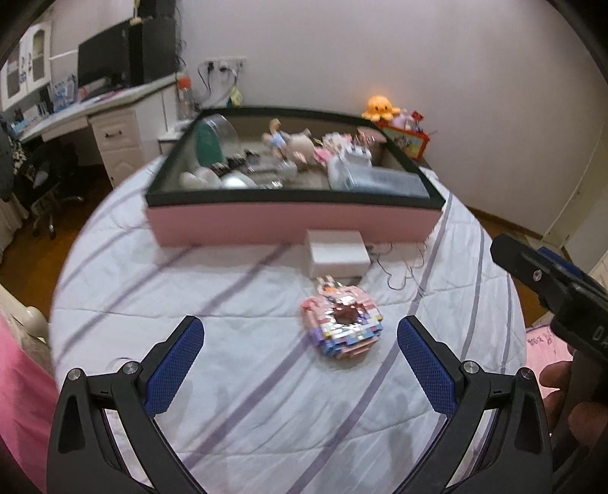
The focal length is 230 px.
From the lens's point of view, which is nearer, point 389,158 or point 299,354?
point 299,354

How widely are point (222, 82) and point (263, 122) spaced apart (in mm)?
1092

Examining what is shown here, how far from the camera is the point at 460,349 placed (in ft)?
0.512

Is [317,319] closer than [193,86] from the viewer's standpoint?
Yes

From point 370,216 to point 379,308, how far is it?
0.261 ft

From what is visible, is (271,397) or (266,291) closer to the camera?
(271,397)

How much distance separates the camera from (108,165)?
0.838 meters

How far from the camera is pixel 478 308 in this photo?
18.5 centimetres

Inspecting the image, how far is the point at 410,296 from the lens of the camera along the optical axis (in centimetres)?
19.0

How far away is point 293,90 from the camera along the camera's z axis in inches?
42.91

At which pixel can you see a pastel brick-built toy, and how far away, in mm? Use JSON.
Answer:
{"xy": [342, 327], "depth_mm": 145}

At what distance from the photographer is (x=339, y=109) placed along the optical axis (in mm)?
1167

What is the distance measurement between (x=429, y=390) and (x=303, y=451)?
0.090 metres

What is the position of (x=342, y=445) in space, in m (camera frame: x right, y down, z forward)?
(0.028, 0.123, 0.107)

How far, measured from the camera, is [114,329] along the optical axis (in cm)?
13.1

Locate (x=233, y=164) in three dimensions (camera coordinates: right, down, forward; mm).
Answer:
(-74, -98, 248)

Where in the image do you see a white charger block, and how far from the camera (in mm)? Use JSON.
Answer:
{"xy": [338, 252], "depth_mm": 189}

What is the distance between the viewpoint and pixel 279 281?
0.185 metres

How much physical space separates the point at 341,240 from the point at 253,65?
4.252ft

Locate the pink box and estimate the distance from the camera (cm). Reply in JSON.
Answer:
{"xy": [289, 224], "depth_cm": 19.3}
